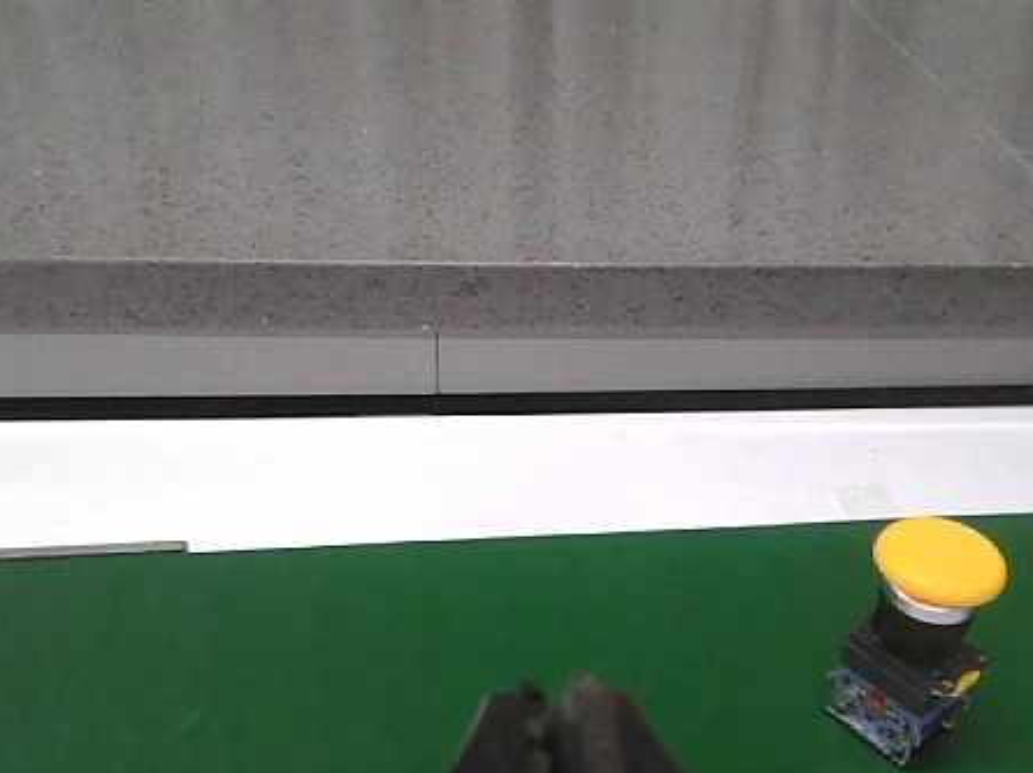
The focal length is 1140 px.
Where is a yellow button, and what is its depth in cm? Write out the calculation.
Location: (941, 562)
Edges: (876, 562), (1003, 562)
Span in the image = 1003 - 876 = 127 px
True span: about 3.7 cm
Depth = focal length * true span / span in the image = 1140 * 3.7 / 127 = 33.2 cm
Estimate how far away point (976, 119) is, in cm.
78.7
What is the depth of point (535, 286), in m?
0.593
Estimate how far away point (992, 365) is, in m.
0.665
